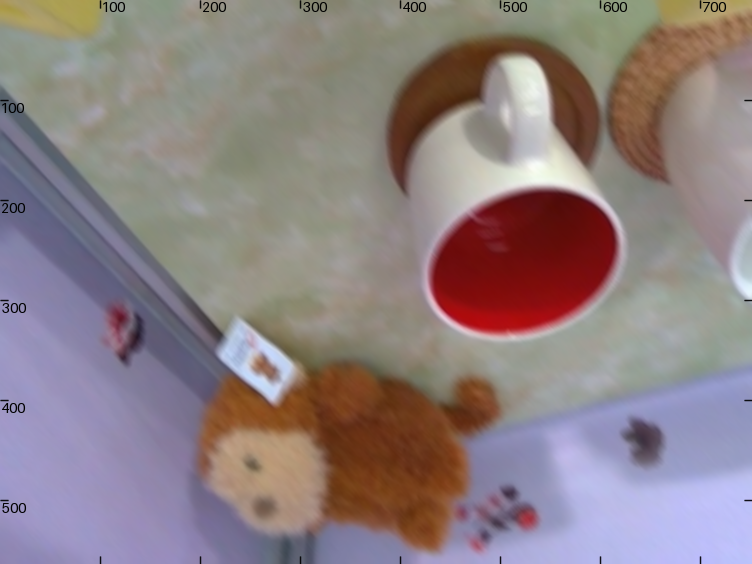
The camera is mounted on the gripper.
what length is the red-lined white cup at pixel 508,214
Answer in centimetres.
10.9
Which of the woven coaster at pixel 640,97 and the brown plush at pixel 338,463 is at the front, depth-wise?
woven coaster
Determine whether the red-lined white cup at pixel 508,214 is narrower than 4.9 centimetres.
No.
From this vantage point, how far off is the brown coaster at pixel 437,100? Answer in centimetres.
26.8
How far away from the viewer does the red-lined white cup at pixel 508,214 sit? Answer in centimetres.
29.8
